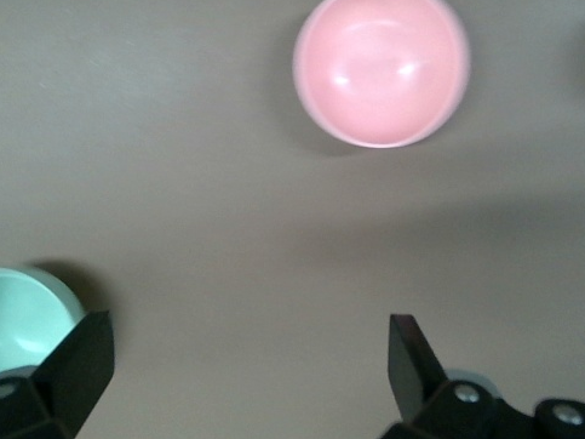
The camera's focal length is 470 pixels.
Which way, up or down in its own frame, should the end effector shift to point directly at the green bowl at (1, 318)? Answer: down
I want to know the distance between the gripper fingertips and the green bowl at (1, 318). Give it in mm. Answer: 420 mm
